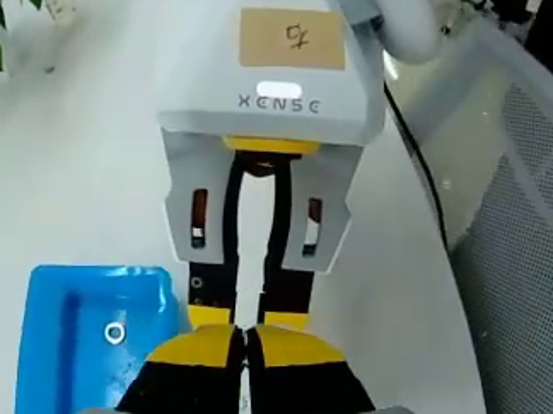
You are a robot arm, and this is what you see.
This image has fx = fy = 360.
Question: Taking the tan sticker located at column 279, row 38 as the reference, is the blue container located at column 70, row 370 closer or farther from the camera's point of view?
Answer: farther

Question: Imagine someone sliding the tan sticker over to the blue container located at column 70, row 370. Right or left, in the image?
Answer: left

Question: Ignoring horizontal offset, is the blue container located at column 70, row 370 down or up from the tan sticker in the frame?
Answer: down

